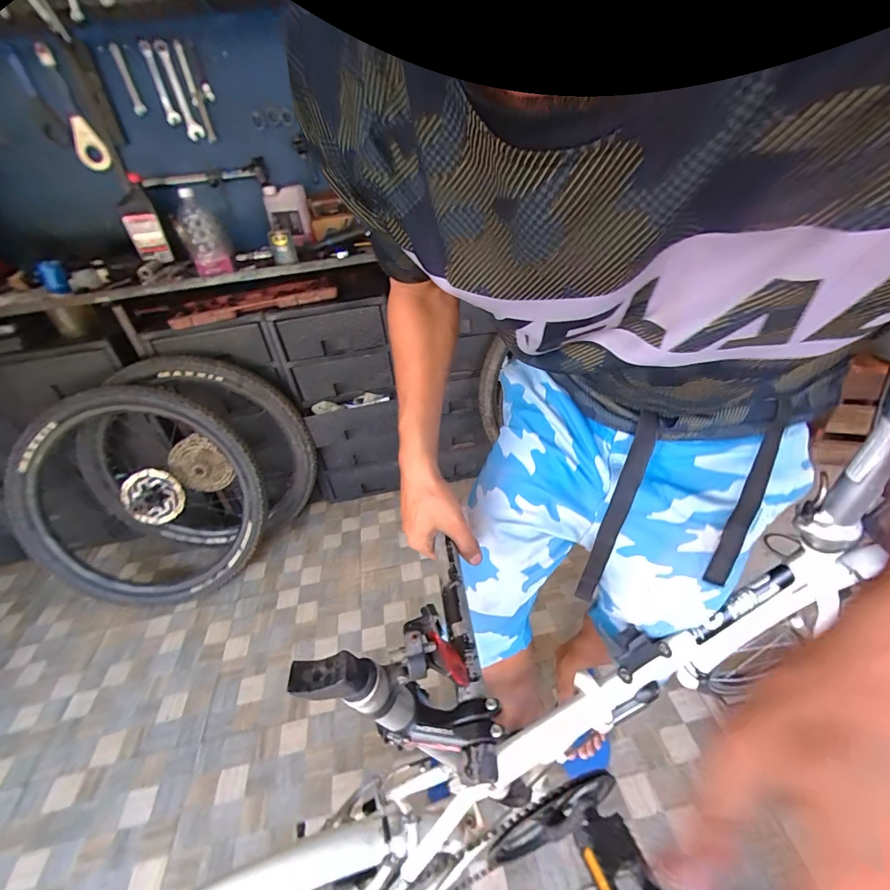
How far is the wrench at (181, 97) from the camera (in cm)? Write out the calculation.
Opposite edges: (156, 39), (200, 140)
Actual size across the line of sight ≈ 31.5 cm
Apparent size = √((200 - 156)² + (140 - 39)²) = 110 px
Focal length ≈ 410 px
Depth = focal length × actual size / apparent size = 410 × 31.5 / 110 = 117.4 cm
